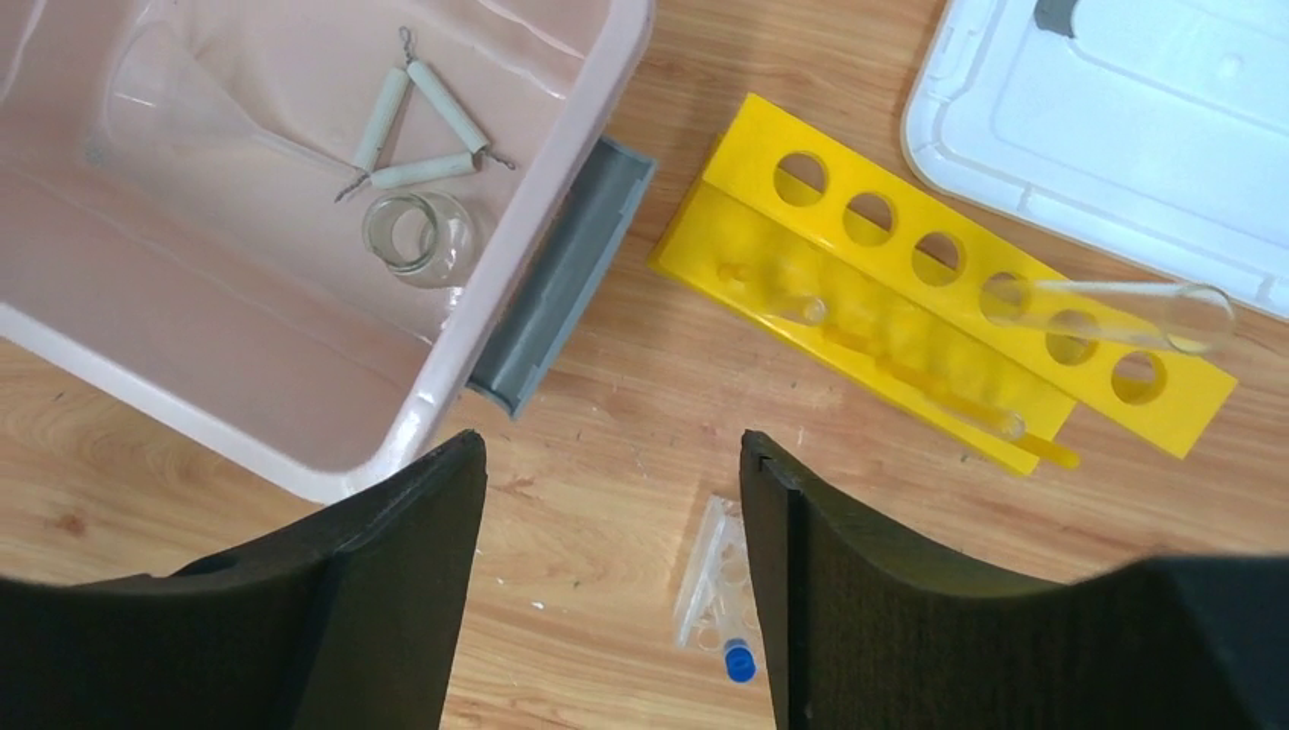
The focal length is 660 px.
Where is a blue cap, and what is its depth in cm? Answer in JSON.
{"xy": [741, 662], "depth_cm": 28.8}
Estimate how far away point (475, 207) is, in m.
0.348
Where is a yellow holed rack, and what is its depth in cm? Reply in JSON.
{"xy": [835, 300], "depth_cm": 33.7}
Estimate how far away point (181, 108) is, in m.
0.346
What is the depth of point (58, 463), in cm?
37.3
